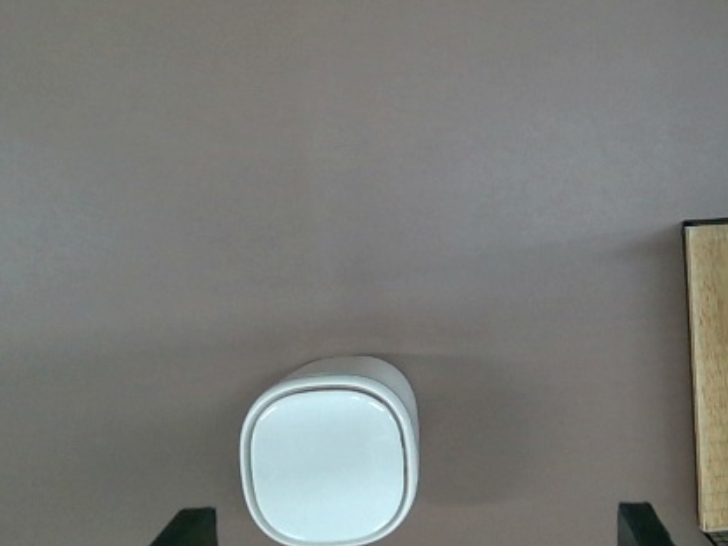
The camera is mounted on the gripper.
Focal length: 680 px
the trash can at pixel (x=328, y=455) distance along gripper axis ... 335 millimetres
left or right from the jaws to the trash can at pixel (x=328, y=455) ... left
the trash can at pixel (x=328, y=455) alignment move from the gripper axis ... left 95 millimetres, down 131 millimetres
